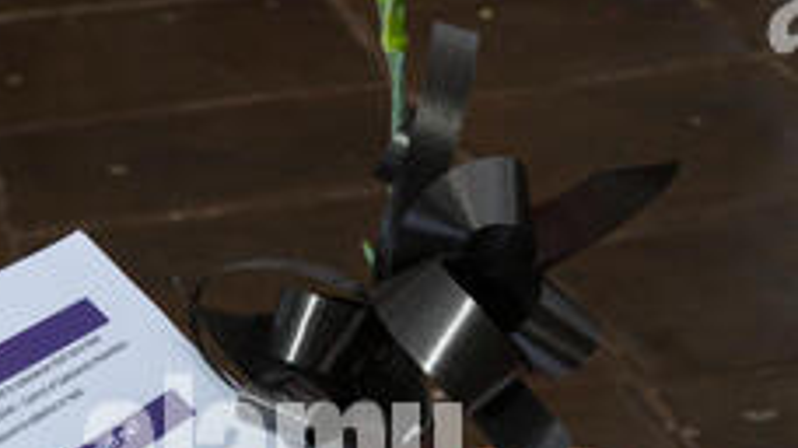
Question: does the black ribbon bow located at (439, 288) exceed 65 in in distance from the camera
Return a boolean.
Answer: False

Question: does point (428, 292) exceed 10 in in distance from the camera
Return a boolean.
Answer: True

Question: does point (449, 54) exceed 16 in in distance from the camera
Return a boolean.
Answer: True

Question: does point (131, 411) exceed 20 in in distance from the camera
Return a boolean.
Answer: True

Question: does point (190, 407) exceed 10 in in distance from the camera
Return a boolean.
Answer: True

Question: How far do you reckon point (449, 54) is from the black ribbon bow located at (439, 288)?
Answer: Approximately 7.4 cm.

